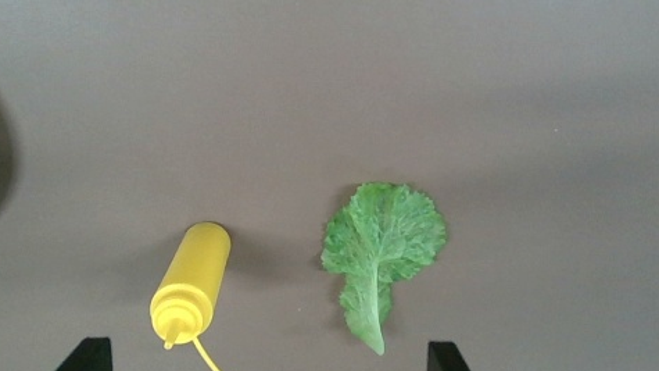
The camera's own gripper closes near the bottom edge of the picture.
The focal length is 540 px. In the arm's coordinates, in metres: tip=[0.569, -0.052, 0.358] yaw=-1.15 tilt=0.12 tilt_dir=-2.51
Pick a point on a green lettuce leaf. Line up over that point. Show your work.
Green lettuce leaf: pixel (387, 232)
Going straight down, the gripper lands at: (285, 134)
Error right in the picture ~ 0.098 m
Error up in the picture ~ -0.095 m
Picture right, in the arm's axes = (cos(yaw), sin(yaw)) = (cos(-1.15), sin(-1.15)) = (0.408, -0.913)
Picture up, in the arm's axes = (-sin(yaw), cos(yaw)) = (0.913, 0.408)
Move = error right * picture right + error up * picture up = 0.098 * (0.408, -0.913) + (-0.095) * (0.913, 0.408) = (-0.047, -0.128) m
Target = tip + move = (0.569, -0.052) + (-0.047, -0.128) = (0.522, -0.180) m
Length of the move = sqrt((-0.047)**2 + (-0.128)**2) = 0.136 m
Lined up before moving (within 0.02 m)? 0.136 >= 0.02, so no
